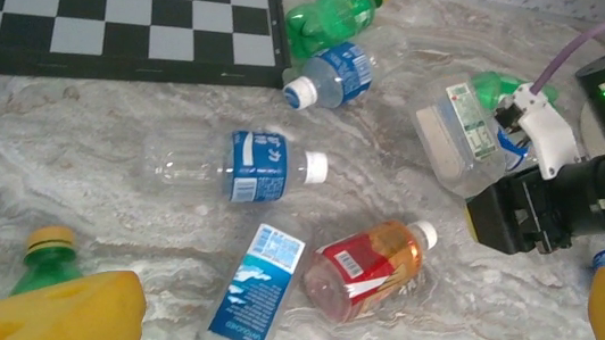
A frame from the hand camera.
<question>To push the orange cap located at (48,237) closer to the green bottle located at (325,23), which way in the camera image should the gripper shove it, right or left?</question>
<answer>Right</answer>
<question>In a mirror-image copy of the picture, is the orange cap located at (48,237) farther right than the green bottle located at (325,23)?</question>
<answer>Yes</answer>
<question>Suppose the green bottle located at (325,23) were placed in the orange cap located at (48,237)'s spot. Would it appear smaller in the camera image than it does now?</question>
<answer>No</answer>
